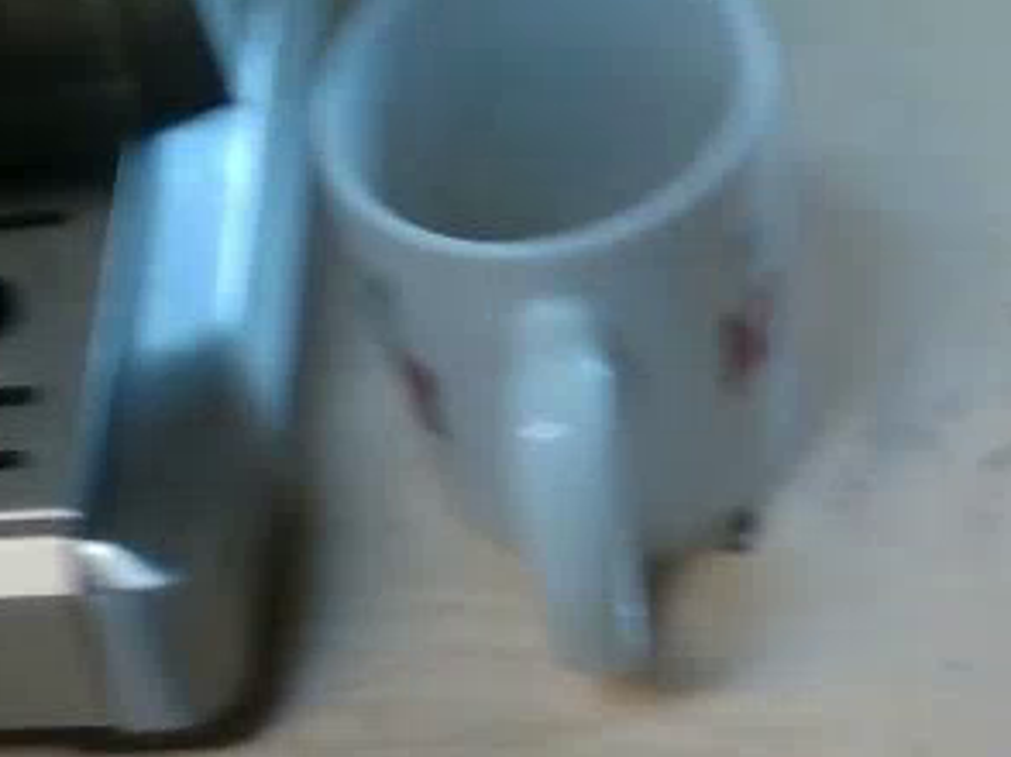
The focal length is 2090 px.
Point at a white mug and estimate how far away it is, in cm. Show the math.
Position in the image: (551, 204)
Edge pixels: (374, 326), (791, 286)
Span in pixels = sqrt((791 - 374)^2 + (326 - 286)^2) = 419 px
Physical span: about 8.0 cm
Distance from the camera = focal length * physical span / span in pixels = 2090 * 8.0 / 419 = 39.9 cm
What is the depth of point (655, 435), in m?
0.40
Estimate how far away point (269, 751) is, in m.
0.43
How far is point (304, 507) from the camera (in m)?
0.46
